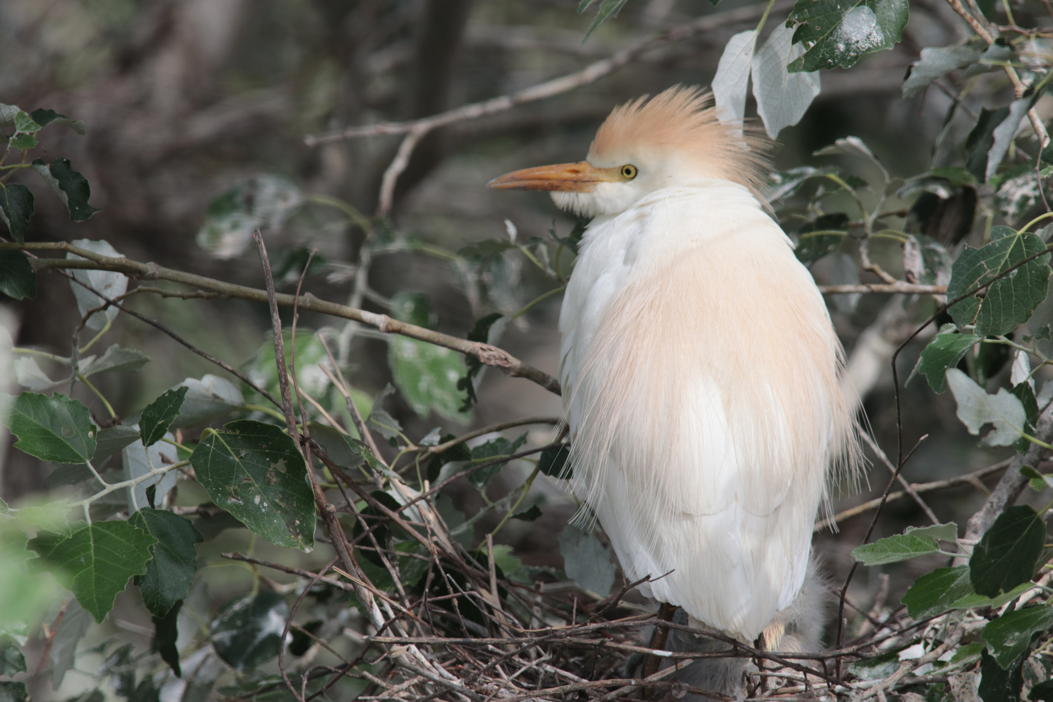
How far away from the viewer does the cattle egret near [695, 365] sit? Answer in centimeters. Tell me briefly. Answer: Along the camera's viewing axis, the cattle egret near [695, 365] is 73.9 cm out.
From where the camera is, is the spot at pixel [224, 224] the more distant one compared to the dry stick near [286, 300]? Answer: Yes.
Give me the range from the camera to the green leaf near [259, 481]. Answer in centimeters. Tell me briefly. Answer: Relative to the camera, the green leaf near [259, 481] sits at a depth of 65.8 cm.
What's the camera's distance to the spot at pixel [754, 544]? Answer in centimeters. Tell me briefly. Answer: Measured from the camera, the spot at pixel [754, 544] is 71.0 cm away.
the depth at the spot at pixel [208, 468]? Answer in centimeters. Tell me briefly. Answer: The distance between the lens and the spot at pixel [208, 468] is 65.6 cm.
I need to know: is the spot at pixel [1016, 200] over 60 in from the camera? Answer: No.
